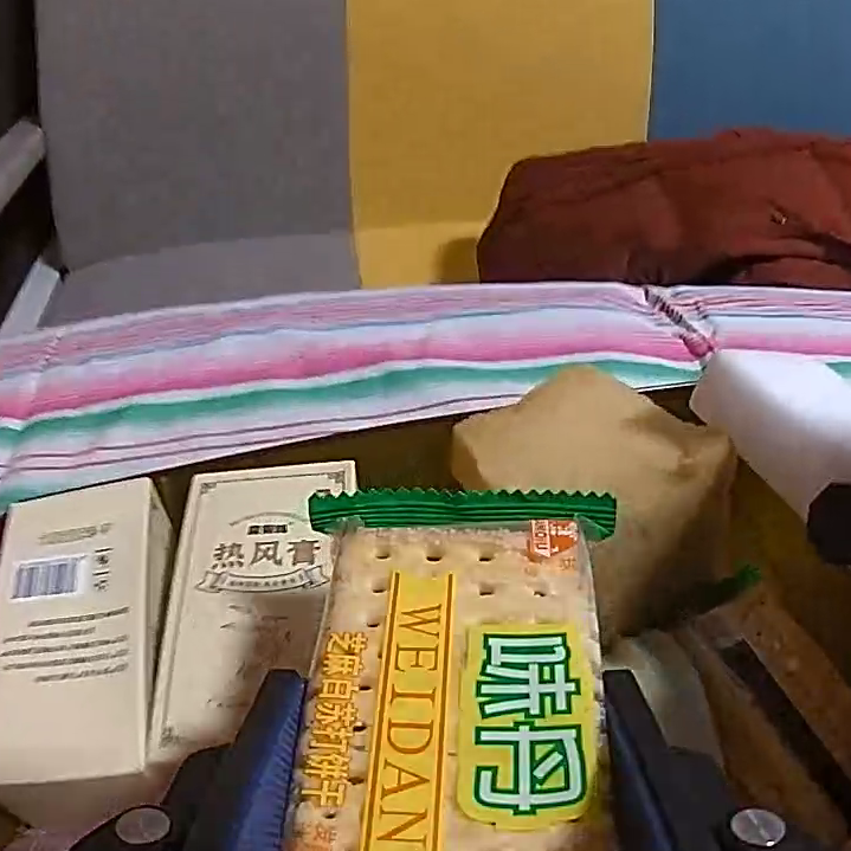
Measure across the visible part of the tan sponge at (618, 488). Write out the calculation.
True size ≈ 7.7 cm
Endpoints: (531, 391), (706, 586)
Apparent size = √((706 - 531)² + (586 - 391)²) = 262 px
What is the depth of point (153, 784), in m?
0.15
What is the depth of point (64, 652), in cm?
16.4
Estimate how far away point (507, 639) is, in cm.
11.8
